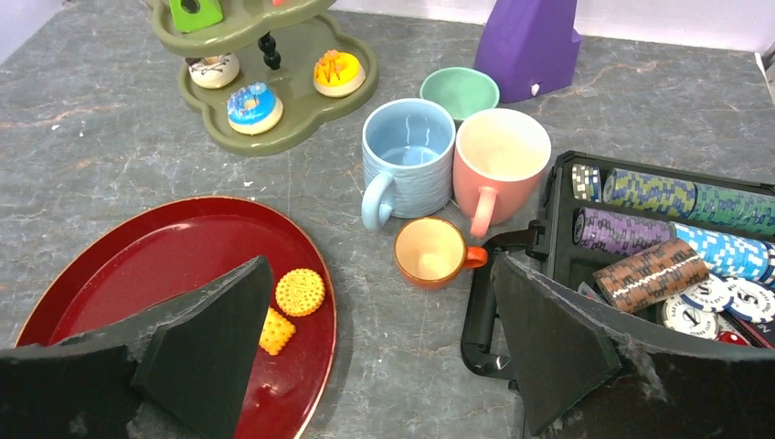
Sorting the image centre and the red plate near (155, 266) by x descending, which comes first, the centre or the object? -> the centre
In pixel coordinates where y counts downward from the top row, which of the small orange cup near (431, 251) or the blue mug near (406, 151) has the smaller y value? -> the blue mug
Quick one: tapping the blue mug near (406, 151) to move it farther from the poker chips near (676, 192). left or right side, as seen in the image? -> right
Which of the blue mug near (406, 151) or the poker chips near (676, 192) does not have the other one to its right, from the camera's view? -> the poker chips
